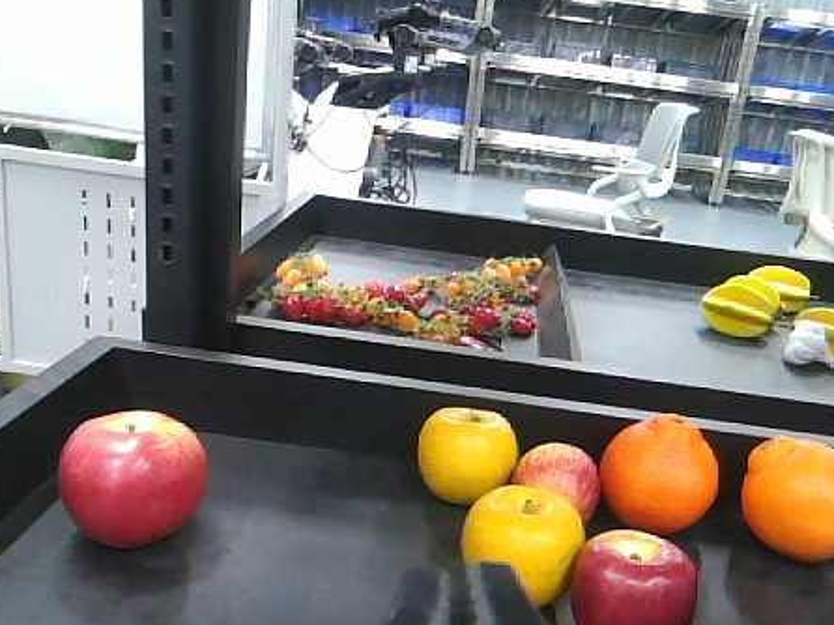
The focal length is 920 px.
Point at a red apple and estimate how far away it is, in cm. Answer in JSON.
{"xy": [632, 577], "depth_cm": 57.5}
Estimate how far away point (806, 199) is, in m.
2.876
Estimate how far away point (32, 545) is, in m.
0.635
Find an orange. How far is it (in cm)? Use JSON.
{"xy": [661, 463], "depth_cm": 72.4}
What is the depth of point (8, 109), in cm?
197.0
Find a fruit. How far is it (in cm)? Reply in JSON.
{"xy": [528, 528], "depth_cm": 61.5}
